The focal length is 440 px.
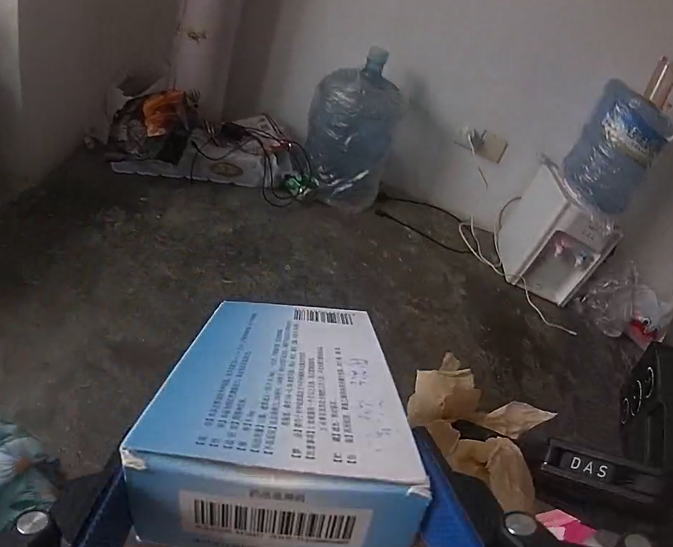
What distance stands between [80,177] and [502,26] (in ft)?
4.365

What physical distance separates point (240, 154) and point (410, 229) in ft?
1.891

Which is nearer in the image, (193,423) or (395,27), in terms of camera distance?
(193,423)

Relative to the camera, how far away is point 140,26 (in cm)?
122.6

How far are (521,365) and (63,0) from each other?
1.588 meters

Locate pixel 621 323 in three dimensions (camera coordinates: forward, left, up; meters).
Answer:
(1.410, -1.089, -0.146)

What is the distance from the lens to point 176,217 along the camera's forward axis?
1095mm

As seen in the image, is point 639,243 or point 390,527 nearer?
point 390,527

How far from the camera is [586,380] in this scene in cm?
120.9

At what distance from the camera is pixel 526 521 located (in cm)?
7.3

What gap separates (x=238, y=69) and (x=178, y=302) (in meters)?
0.861

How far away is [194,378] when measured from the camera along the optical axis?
12.1 centimetres

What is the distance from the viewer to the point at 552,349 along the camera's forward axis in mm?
1246

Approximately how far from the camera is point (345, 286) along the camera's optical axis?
1.113 m

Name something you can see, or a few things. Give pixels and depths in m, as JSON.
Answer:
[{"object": "dispenser", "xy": [563, 236], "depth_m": 1.243}, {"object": "blue cardboard box", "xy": [285, 412], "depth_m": 0.110}]

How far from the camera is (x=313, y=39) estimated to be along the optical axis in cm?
125.2

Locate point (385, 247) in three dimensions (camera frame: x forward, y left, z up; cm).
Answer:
(128.7, -14.3, 7.7)
